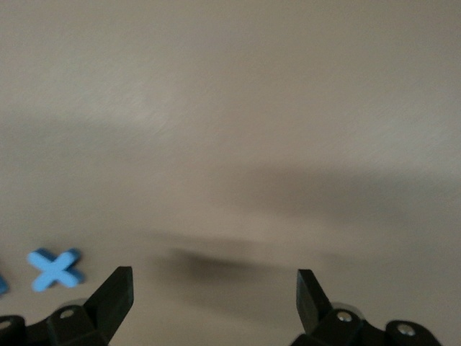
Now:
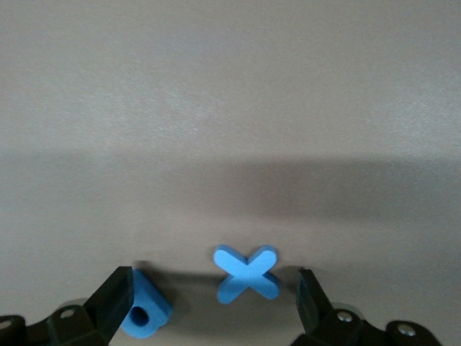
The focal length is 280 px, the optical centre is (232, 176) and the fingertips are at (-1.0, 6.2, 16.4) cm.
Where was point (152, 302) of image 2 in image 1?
out of view
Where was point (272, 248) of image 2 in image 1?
[76, 250]
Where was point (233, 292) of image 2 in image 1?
[43, 282]
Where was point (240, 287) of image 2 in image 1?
[48, 279]
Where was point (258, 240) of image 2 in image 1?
[68, 244]
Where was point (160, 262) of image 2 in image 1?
out of view
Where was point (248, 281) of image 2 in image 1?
[53, 274]
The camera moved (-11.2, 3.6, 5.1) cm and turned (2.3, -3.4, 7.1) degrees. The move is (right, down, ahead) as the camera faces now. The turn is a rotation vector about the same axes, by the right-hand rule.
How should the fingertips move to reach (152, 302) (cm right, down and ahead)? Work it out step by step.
Match in image 1: out of view, so can't triangulate
Depth: about 14.5 cm
Right of the camera = (x - centre x) * depth / focal length = (152 - 232) * 14.5 / 280 = -4.1 cm
Down from the camera = (y - centre y) * depth / focal length = (302 - 176) * 14.5 / 280 = 6.5 cm
From the fingertips = (right, down, depth) - fingertips = (-4.1, 6.5, 14.5) - (-1.0, 6.2, 16.4) = (-3.1, 0.3, -1.9) cm
Would closing now pinch that exact spot? maybe
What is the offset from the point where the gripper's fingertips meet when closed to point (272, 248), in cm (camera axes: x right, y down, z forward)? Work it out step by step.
Match in image 1: (76, 250)
Lens distortion: small
Without the rotation = (76, 250) rotated by (-2.3, 3.4, -7.1) degrees = (106, 277)
Shift in x = 106 - 272 = -166 px
Pixels from centre = 106 - 232 = -126 px
Depth = (focal length * move right - pixels from centre * move ahead) / shift = (280 * (-11.2) - (-126) * 5.1) / (-166) = (-3136 - (-642.6)) / (-166) = -2493.4 / (-166) = 15.0 cm
Right of the camera = (x - centre x) * depth / focal length = (272 - 232) * 15.0 / 280 = 2.1 cm
Down from the camera = (y - centre y) * depth / focal length = (248 - 176) * 15.0 / 280 = 3.9 cm
From the fingertips = (right, down, depth) - fingertips = (2.1, 3.9, 15.0) - (-1.0, 6.2, 16.4) = (3.1, -2.3, -1.4) cm
Would closing now pinch that exact spot? no
